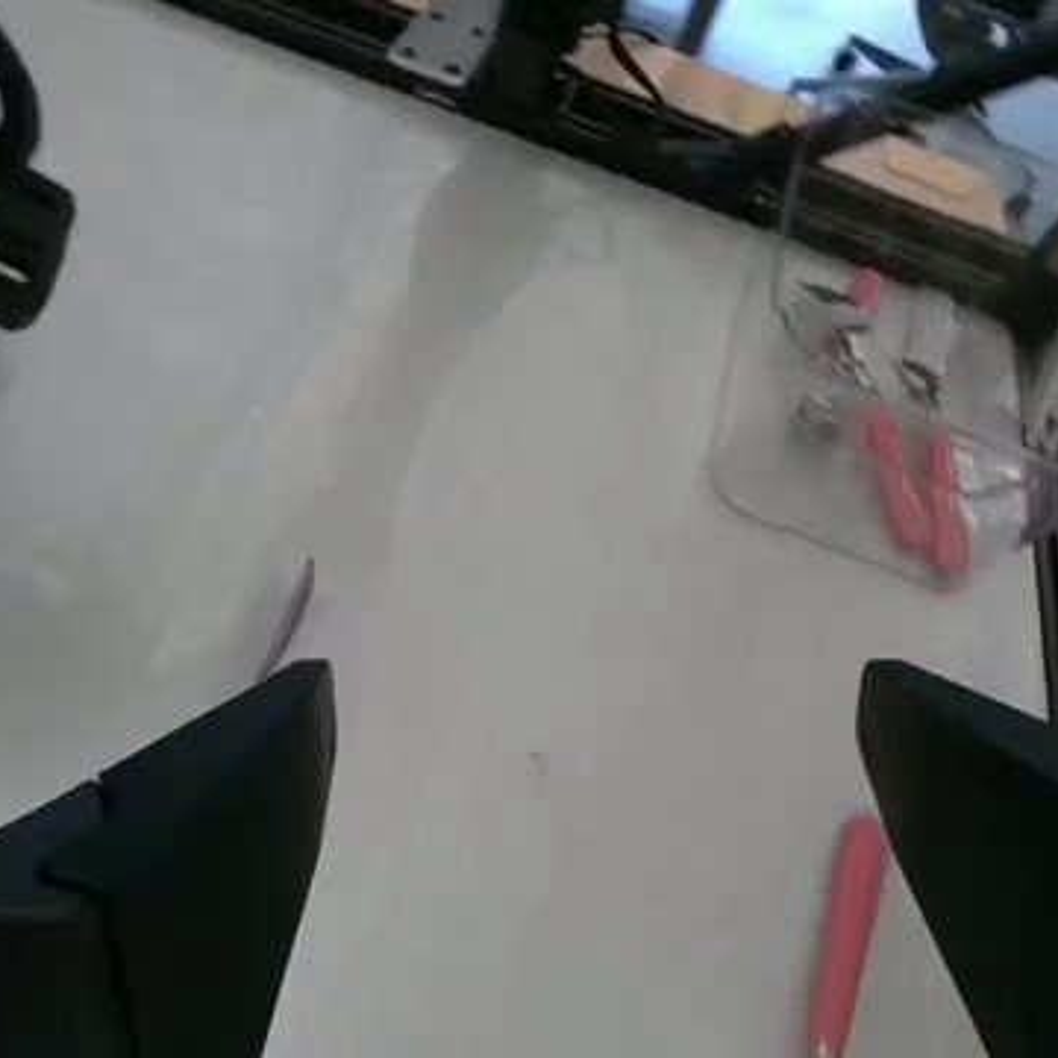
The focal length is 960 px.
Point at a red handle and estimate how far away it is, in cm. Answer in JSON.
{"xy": [909, 527], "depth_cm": 52.5}
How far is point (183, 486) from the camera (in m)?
0.414
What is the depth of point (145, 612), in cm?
37.3
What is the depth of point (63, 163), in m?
0.500
